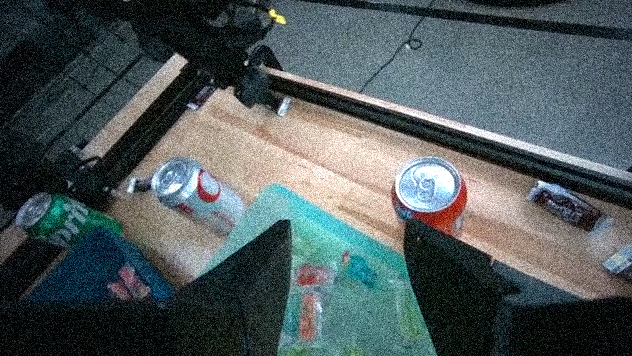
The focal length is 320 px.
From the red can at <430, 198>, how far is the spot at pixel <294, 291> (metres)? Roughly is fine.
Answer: My estimate is 0.20 meters.
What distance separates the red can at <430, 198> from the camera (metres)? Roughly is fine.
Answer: About 0.27 meters from the camera.
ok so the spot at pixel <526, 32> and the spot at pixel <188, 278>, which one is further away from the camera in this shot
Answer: Farther: the spot at pixel <526, 32>
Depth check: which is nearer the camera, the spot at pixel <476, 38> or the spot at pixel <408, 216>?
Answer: the spot at pixel <408, 216>
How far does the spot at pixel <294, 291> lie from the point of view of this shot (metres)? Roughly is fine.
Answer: The camera is 0.38 meters from the spot at pixel <294, 291>.
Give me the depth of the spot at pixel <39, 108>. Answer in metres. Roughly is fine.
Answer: That's 2.72 meters.
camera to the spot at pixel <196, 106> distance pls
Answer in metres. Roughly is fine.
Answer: Close to 0.63 meters.
